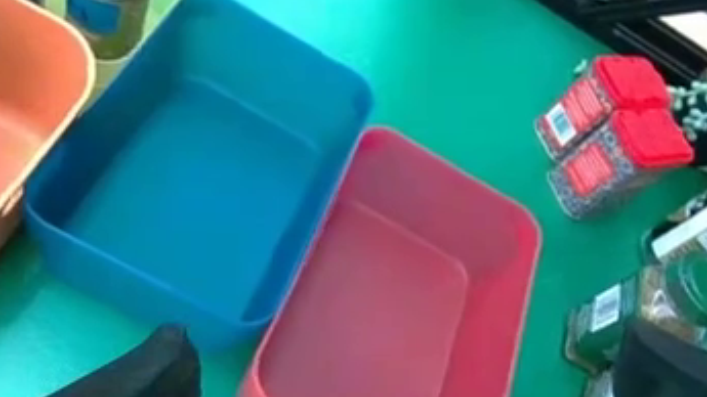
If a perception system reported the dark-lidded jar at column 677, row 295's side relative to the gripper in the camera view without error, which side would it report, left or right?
Right.
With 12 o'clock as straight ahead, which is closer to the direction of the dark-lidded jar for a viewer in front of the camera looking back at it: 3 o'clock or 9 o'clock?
9 o'clock.
